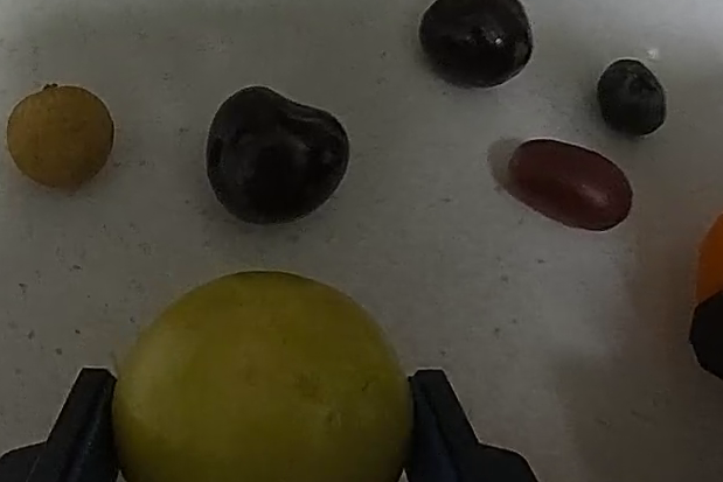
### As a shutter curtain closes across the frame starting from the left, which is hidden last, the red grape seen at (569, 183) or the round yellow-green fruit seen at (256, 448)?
the red grape

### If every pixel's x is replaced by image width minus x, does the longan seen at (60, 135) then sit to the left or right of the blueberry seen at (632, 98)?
right

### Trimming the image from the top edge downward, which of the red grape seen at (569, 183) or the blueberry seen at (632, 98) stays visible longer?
the red grape

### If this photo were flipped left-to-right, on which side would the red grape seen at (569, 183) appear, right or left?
left

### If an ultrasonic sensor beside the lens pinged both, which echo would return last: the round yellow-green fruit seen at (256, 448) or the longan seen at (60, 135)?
the longan

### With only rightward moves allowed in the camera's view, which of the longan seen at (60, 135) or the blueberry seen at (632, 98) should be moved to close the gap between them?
the longan

